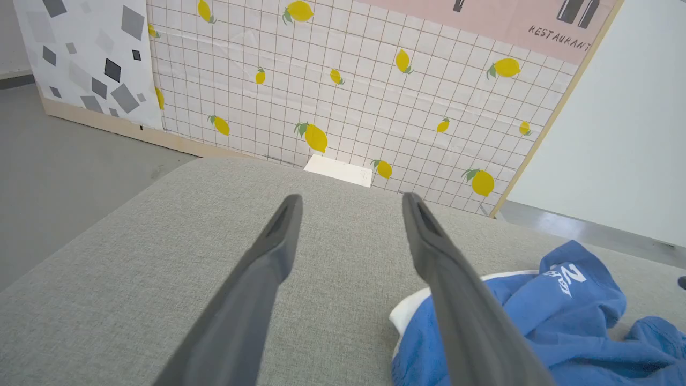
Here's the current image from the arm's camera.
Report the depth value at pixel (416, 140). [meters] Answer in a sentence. The camera is separated from pixel (416, 140) by 0.829 m.
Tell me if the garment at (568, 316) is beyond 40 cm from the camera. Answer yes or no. No
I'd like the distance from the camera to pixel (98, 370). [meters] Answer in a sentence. The z-distance from the camera to pixel (98, 370) is 0.154 m.
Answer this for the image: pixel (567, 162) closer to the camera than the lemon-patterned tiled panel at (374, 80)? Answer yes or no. No
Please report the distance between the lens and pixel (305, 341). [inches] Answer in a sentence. The distance from the camera to pixel (305, 341) is 7.5 in.
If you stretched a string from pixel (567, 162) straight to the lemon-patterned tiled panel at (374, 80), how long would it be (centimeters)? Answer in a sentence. Going straight from pixel (567, 162) to the lemon-patterned tiled panel at (374, 80) covers 81.0 cm.
